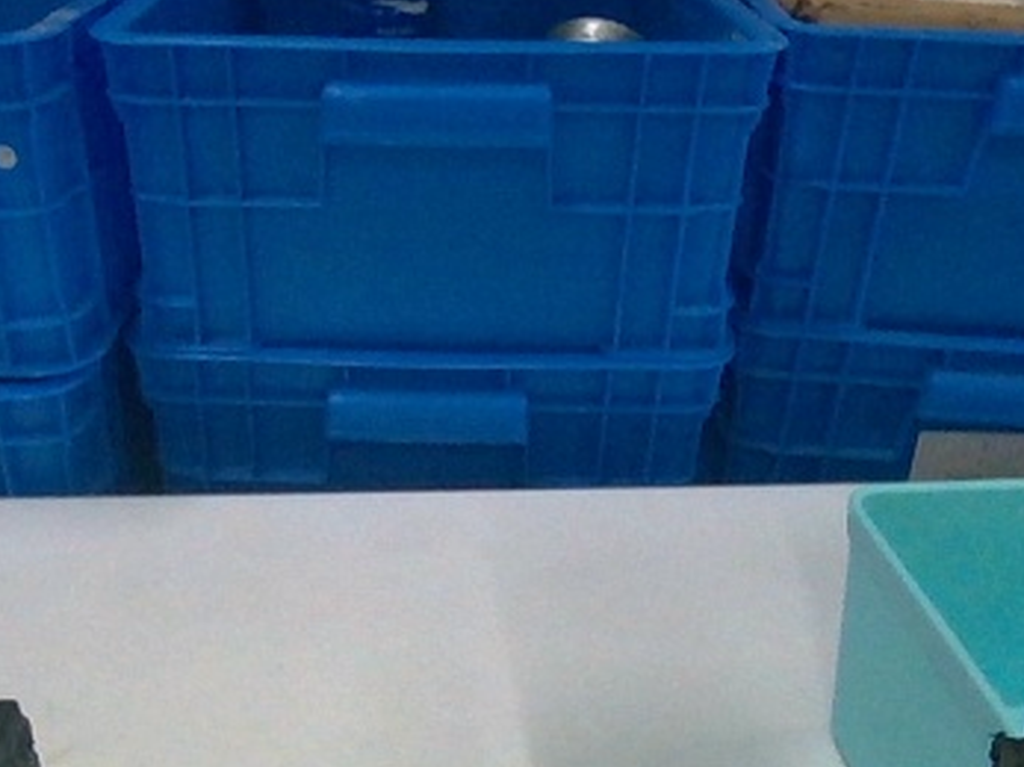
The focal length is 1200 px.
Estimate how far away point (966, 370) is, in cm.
64.8
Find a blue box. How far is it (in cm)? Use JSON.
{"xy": [491, 184], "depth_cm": 56.4}
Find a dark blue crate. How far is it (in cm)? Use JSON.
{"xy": [969, 181], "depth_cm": 59.8}
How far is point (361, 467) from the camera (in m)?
0.642
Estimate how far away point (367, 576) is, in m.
0.536
